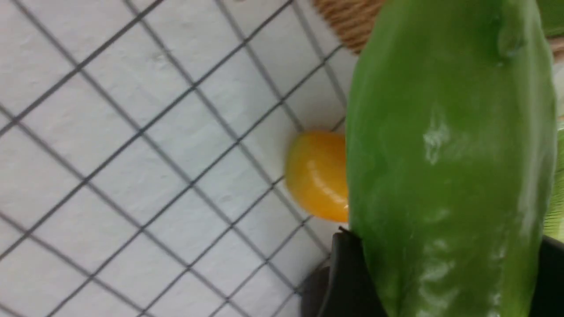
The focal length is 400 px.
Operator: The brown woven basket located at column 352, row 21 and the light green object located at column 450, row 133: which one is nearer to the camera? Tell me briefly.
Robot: The light green object, it seems.
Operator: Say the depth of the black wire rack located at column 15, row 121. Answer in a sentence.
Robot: Its depth is about 202 millimetres.
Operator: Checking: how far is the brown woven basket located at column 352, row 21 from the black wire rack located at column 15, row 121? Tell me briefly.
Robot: Looks like 189 millimetres.
